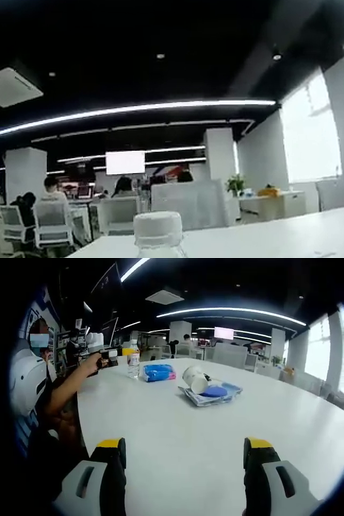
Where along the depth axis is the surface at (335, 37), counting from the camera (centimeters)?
247 cm
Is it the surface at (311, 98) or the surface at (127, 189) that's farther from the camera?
the surface at (311, 98)
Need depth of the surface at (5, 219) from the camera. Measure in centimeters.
262 cm
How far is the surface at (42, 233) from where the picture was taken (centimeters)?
227 cm
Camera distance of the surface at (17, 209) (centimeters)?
255 cm
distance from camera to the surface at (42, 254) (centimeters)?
268 cm
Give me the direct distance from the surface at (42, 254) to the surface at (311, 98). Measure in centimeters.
532 cm
